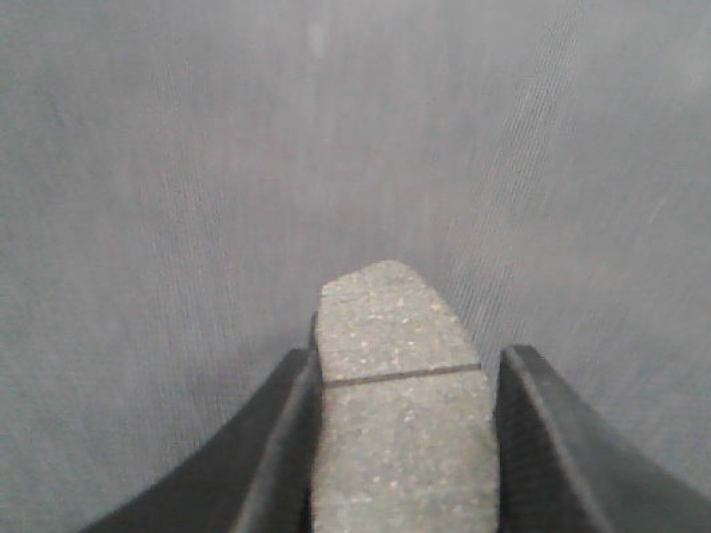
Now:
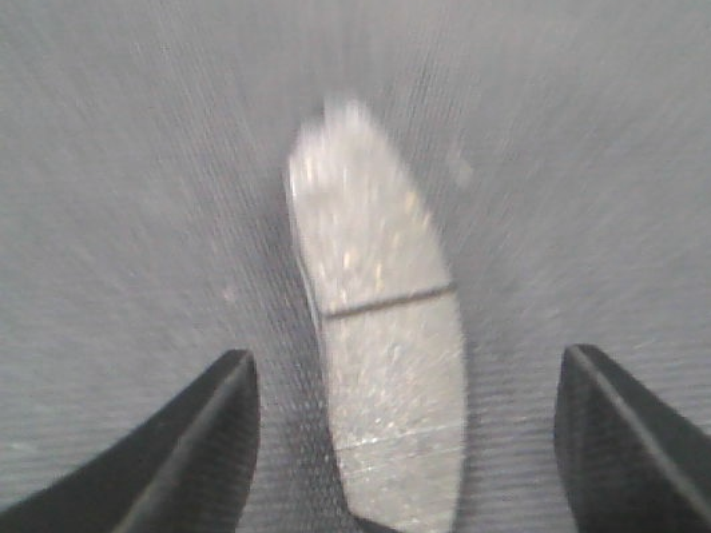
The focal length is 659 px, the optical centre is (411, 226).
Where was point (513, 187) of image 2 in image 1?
hidden
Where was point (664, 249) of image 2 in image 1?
[702, 476]
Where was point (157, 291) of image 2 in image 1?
hidden
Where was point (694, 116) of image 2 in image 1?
out of view
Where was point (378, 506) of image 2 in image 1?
out of view
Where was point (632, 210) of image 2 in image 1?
[673, 437]
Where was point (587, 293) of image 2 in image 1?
hidden
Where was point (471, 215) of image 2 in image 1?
hidden
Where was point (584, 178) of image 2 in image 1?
[631, 402]
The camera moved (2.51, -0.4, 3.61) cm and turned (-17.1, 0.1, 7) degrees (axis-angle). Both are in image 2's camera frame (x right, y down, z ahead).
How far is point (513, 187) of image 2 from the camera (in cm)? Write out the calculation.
Match in image 1: hidden, so can't triangulate
Depth ~ 18.6 cm
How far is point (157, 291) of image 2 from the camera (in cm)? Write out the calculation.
Match in image 1: hidden, so can't triangulate
Depth ~ 17.4 cm
